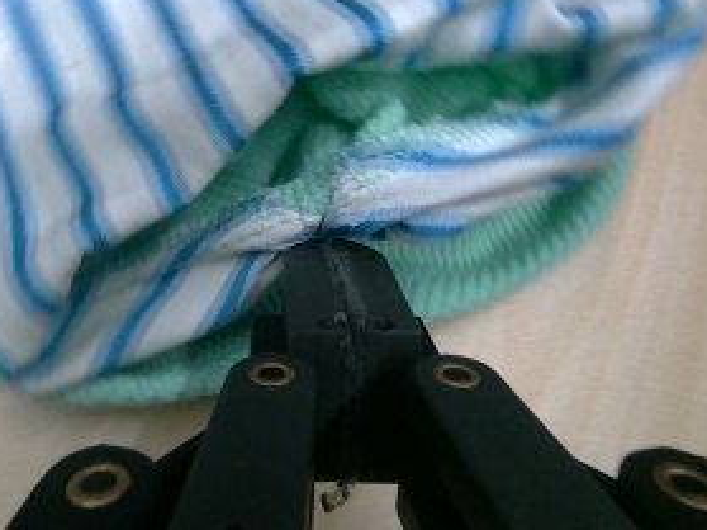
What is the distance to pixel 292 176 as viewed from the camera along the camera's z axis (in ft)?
0.338

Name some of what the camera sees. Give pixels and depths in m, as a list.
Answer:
- striped cloth [160, 110]: 0.091 m
- green cloth [530, 244]: 0.118 m

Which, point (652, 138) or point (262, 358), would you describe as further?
point (652, 138)

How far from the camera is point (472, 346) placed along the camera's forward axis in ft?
0.392

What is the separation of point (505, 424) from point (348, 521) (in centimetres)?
4.3

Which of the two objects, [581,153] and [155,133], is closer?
[155,133]

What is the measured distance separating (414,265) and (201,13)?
2.43 inches

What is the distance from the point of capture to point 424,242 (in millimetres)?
111

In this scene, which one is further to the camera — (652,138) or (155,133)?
(652,138)

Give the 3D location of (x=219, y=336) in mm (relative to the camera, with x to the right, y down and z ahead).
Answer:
(-24, 12, 94)

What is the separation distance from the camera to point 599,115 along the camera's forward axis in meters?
0.120

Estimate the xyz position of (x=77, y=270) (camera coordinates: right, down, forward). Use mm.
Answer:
(-47, 1, 89)

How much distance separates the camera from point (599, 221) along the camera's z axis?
0.424 feet

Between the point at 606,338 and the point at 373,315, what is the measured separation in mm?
75

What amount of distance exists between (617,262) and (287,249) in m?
0.086

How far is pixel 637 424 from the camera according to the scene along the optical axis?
0.417 feet

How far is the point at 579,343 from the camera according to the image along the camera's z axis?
0.430ft

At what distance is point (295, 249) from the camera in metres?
0.097
